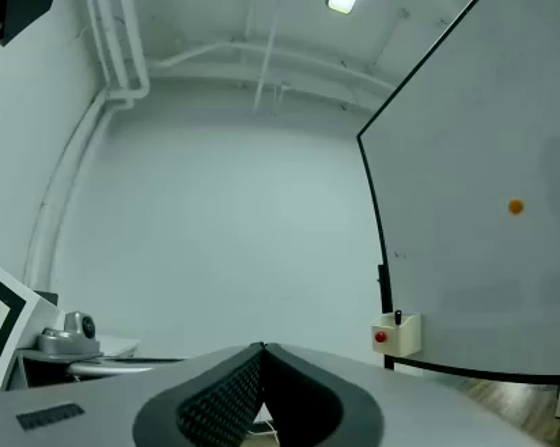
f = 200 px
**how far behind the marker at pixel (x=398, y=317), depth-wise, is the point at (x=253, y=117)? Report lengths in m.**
About 1.51 m.

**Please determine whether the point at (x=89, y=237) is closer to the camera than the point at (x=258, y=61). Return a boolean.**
true

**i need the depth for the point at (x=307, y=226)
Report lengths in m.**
Around 1.81 m.

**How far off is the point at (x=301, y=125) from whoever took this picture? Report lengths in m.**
The point at (x=301, y=125) sits about 2.15 m away.

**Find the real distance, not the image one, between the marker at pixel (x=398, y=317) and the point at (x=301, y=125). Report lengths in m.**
Close to 2.12 m.

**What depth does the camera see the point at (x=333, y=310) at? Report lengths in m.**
I'd say 1.66 m.

